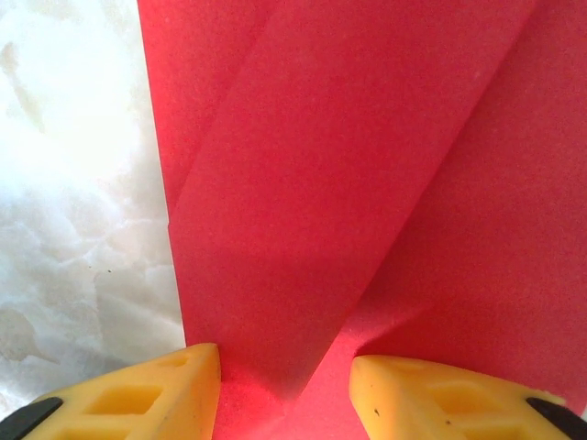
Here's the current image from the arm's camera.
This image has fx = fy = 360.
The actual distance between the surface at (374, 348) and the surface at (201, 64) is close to 66 mm.
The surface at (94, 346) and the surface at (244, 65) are 102 mm apart.
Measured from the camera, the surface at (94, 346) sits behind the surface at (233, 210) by 42 mm.
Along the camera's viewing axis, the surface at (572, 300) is 62 mm out.
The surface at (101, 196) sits 86 mm from the camera.
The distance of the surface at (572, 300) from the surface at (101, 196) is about 100 mm.
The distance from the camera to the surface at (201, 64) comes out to 65 mm.
